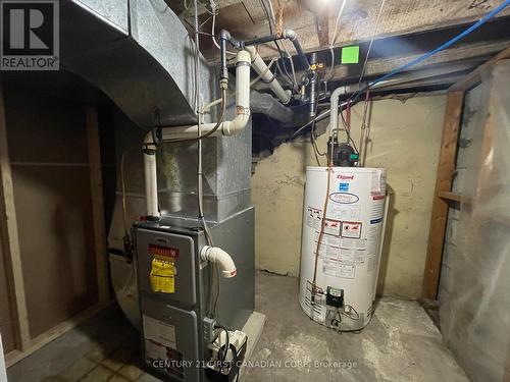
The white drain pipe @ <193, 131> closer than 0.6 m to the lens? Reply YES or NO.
NO
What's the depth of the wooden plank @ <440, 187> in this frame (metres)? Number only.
2.06
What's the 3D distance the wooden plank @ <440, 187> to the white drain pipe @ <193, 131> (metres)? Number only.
1.99
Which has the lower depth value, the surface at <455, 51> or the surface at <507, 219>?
surface at <507, 219>
